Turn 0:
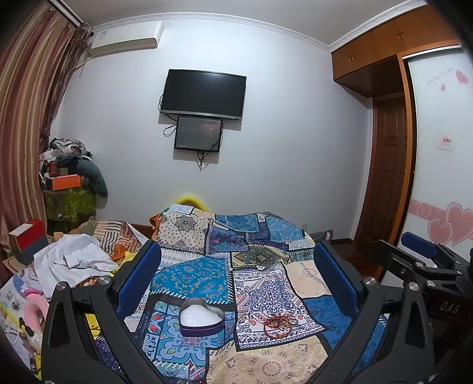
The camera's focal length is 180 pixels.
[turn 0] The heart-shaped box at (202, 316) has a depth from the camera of 0.313 m.
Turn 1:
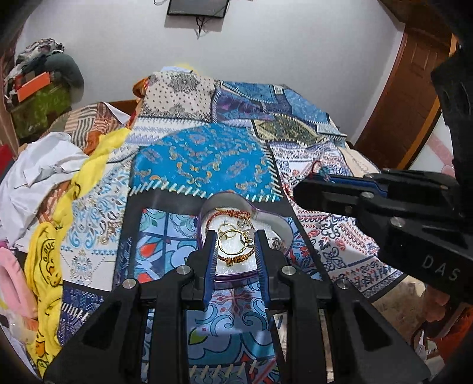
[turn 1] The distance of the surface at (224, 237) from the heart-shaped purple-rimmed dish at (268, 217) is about 0.054 m.
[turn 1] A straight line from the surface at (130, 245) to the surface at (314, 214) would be 0.218 m long.
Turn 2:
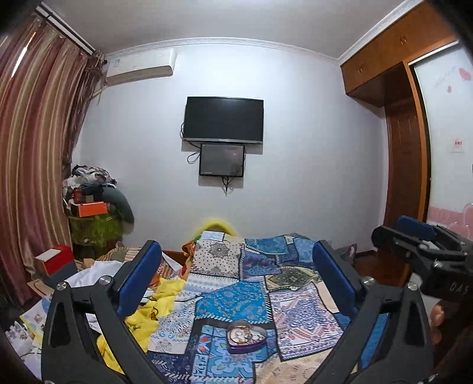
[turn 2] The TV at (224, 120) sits 1.576 m from the camera.
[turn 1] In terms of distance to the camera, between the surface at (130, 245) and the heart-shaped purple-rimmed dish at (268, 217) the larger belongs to the heart-shaped purple-rimmed dish at (268, 217).
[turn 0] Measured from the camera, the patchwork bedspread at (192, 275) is 0.481 m away.
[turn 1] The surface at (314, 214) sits 0.217 m from the camera.
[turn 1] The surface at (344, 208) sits 0.083 m from the camera.
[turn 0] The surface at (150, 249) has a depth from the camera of 0.102 m.
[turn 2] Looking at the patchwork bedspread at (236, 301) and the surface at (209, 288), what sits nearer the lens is the patchwork bedspread at (236, 301).
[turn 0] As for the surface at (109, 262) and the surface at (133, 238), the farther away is the surface at (133, 238).
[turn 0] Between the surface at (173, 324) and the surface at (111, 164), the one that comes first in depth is the surface at (173, 324).
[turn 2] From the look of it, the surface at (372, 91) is 1.398 m from the camera.
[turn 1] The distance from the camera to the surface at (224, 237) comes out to 0.173 m.
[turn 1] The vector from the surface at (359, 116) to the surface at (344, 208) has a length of 2.371 m.
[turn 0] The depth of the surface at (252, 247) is 0.725 m.
